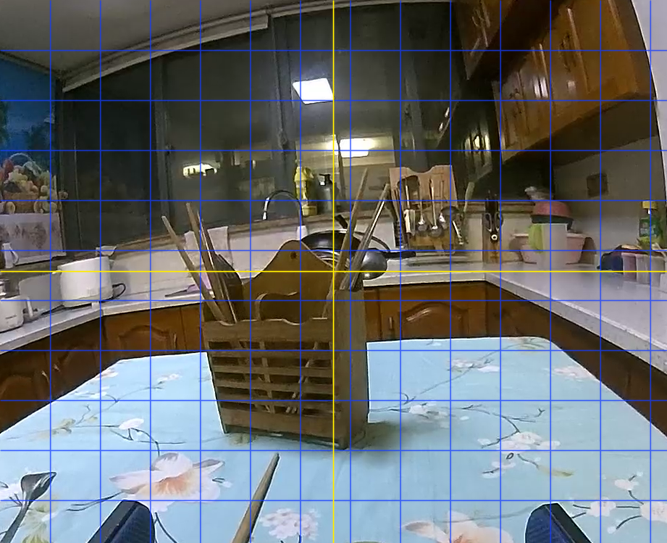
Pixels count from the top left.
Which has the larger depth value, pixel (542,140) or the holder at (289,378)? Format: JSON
{"answer": "pixel (542,140)"}
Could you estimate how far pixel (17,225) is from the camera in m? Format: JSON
{"answer_m": 1.9}
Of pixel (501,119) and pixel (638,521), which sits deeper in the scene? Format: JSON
{"answer": "pixel (501,119)"}
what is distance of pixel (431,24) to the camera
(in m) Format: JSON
{"answer_m": 2.1}
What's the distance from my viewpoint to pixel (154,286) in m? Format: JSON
{"answer_m": 2.1}
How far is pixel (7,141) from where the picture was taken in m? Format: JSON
{"answer_m": 1.8}
